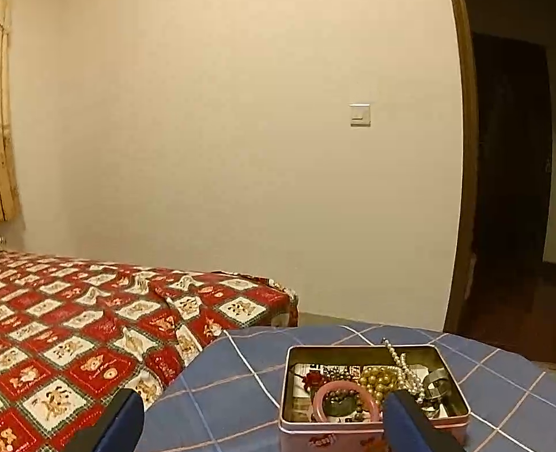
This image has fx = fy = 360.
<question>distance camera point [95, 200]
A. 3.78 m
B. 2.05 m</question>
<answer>B. 2.05 m</answer>
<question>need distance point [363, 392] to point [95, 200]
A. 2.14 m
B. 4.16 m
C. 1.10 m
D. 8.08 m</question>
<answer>A. 2.14 m</answer>
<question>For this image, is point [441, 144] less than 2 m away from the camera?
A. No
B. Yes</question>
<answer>B. Yes</answer>
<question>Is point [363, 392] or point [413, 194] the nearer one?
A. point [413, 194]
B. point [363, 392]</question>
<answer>B. point [363, 392]</answer>
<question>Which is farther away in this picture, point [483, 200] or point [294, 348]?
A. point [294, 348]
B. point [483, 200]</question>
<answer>B. point [483, 200]</answer>
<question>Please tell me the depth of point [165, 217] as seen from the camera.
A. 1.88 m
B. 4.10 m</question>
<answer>A. 1.88 m</answer>
